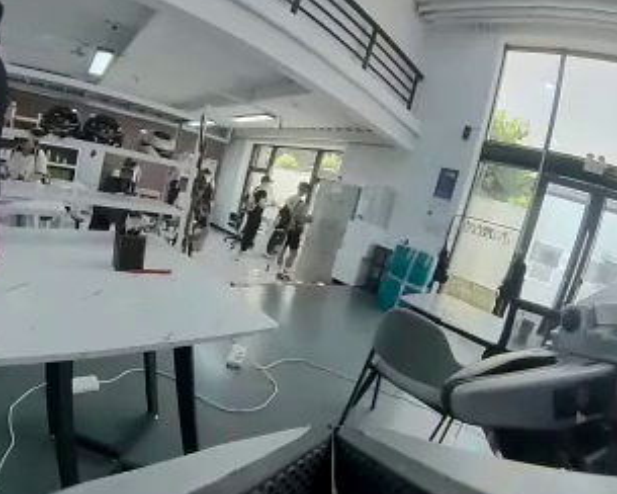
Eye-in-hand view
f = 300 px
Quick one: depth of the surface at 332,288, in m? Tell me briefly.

The camera is 4.51 meters from the surface at 332,288.

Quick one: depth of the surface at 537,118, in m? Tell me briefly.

The camera is 3.67 meters from the surface at 537,118.

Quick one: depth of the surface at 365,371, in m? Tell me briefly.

The camera is 1.46 meters from the surface at 365,371.

